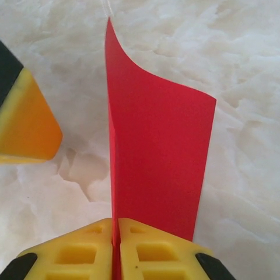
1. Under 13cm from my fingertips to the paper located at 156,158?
yep
